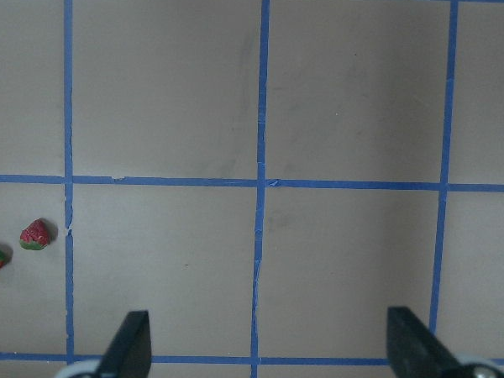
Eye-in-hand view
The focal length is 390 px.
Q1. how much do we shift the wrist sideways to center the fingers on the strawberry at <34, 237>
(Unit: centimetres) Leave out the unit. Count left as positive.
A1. 26.1

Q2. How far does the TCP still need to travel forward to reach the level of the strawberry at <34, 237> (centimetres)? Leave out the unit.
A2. 30.8

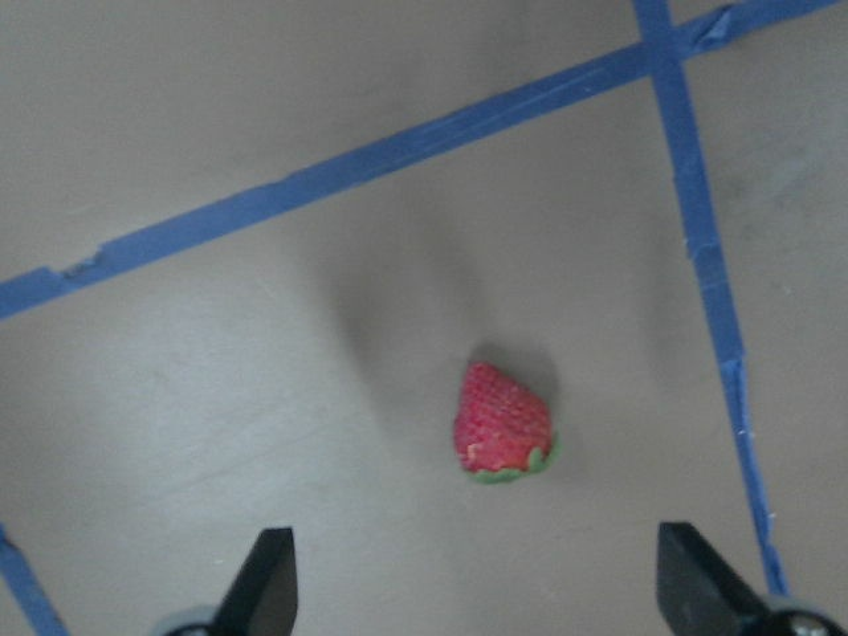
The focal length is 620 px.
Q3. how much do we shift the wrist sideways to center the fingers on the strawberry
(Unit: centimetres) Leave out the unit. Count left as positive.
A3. -1.0

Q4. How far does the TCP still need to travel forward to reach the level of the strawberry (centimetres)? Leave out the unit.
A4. 1.6

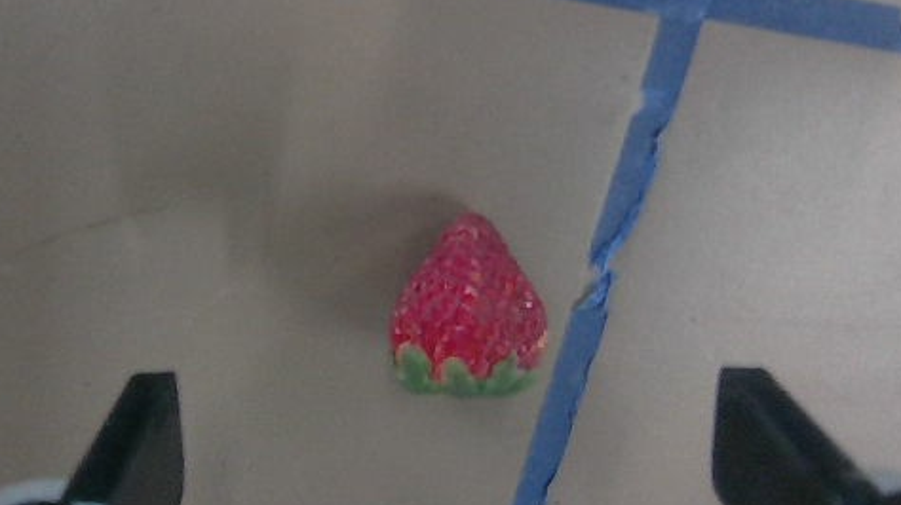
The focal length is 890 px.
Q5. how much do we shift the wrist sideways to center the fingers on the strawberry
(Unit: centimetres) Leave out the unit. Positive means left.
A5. -0.5

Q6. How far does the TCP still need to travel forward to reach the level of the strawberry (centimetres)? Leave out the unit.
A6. 1.0

